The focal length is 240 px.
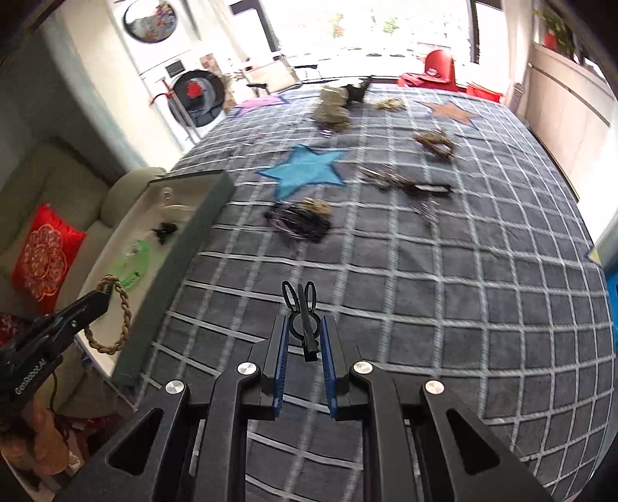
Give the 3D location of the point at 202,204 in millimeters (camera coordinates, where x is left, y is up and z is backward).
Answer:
(118, 70, -259)

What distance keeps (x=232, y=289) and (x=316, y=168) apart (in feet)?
0.619

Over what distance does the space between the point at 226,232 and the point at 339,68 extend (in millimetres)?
2212

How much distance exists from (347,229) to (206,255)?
159 mm

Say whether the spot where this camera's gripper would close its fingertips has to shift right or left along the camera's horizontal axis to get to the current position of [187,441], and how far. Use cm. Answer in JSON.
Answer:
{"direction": "left", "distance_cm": 3.9}

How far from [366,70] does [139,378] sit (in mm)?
2420

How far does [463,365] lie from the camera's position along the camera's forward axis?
0.138 meters

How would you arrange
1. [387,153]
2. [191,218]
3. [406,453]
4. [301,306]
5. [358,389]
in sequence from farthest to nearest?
[387,153] → [191,218] → [301,306] → [358,389] → [406,453]

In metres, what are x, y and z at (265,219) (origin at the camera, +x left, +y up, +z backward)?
(0.042, 0.051, -0.266)

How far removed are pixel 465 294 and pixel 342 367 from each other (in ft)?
0.492

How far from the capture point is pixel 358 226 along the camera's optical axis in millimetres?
229

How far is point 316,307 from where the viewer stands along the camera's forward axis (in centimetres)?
19.5

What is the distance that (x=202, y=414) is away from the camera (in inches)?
2.55

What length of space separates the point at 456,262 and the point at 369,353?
0.114 meters

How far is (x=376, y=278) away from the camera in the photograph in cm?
19.5

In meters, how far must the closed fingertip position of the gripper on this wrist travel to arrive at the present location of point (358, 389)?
0.059

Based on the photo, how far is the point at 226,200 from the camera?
0.970ft

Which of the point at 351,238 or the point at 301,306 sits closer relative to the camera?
the point at 301,306

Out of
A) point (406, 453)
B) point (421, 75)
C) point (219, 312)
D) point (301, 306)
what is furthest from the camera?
point (421, 75)

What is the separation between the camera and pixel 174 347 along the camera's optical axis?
0.673 ft

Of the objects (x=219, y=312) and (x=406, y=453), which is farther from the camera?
(x=219, y=312)

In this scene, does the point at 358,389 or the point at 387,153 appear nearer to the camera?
the point at 358,389

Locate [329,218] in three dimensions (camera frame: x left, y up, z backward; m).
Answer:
(-0.028, 0.047, -0.243)

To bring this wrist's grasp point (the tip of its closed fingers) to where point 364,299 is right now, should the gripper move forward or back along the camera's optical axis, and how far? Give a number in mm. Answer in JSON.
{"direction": "forward", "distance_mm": 60}

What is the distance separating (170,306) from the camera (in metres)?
0.234

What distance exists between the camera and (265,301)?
8.25 inches

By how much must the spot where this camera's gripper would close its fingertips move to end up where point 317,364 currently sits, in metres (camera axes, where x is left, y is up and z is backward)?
(-0.011, -0.039, -0.040)
